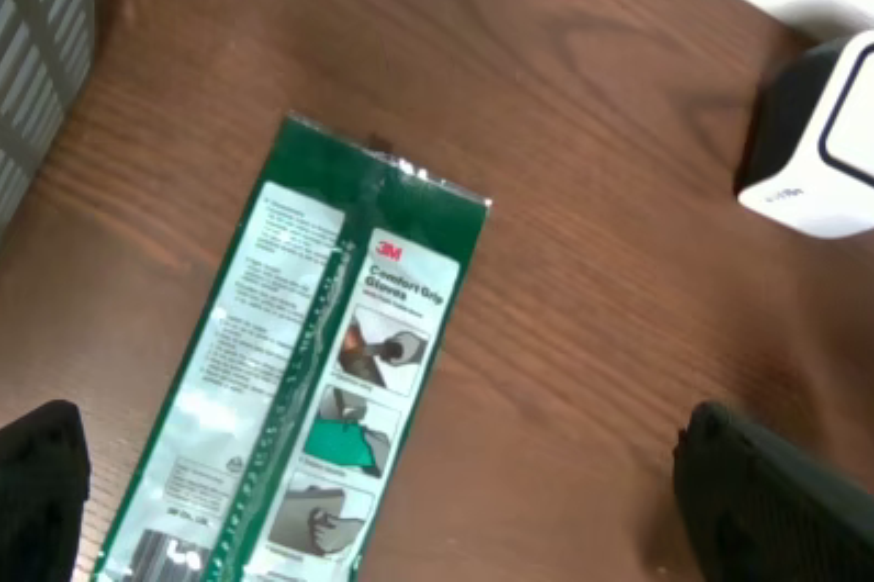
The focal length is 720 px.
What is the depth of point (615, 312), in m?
0.47
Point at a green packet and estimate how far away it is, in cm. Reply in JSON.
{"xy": [279, 431], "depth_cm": 39.4}
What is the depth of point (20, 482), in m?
0.08
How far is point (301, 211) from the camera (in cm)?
42.2
